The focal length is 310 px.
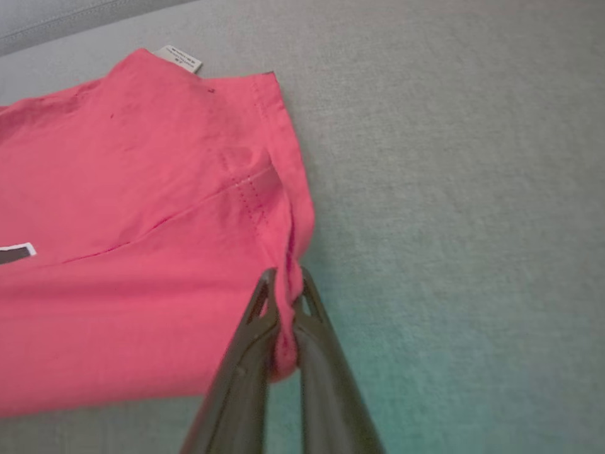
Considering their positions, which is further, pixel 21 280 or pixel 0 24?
pixel 0 24

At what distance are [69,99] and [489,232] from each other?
280 mm

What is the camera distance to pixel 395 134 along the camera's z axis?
0.19 metres

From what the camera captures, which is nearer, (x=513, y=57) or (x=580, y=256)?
(x=580, y=256)

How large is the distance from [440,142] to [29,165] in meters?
0.26

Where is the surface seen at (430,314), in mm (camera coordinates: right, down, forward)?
(58, 40, 141)

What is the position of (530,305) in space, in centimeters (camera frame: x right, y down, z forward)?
(10.1, 3.5, 14.0)

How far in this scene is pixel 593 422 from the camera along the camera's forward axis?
4.73 inches

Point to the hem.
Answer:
(290, 252)

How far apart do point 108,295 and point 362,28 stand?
0.807 ft

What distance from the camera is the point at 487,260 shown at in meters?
0.15

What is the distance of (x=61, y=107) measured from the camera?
0.703 ft

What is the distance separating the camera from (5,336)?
0.13 meters

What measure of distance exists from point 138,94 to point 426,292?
0.675 feet

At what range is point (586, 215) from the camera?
0.517ft

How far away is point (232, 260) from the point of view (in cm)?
14.1

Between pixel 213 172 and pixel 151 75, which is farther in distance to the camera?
pixel 151 75

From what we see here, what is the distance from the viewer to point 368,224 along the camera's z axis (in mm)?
162
